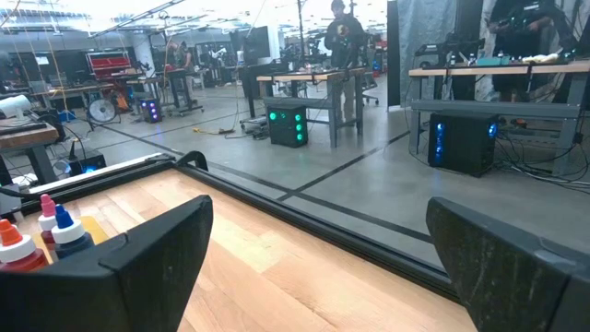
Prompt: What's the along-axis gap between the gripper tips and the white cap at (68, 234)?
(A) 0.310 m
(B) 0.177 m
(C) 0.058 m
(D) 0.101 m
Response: (B)

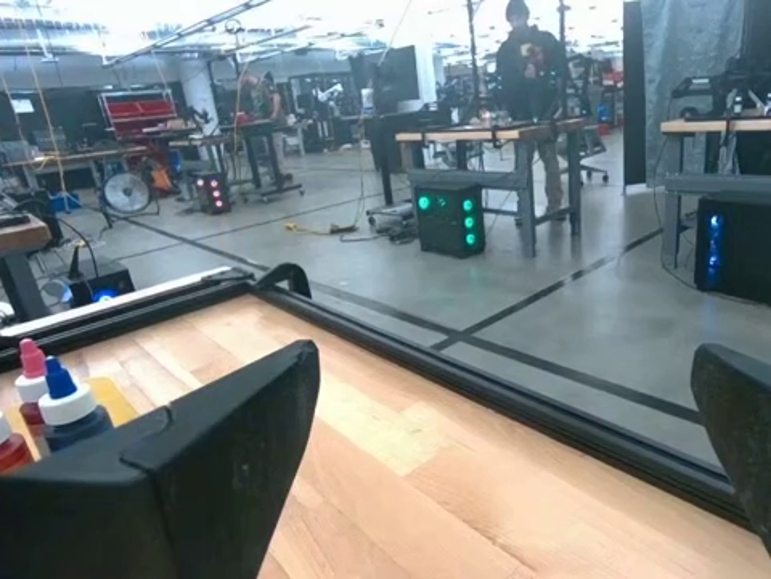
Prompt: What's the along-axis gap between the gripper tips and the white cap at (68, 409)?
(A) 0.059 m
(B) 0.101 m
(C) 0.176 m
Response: (C)

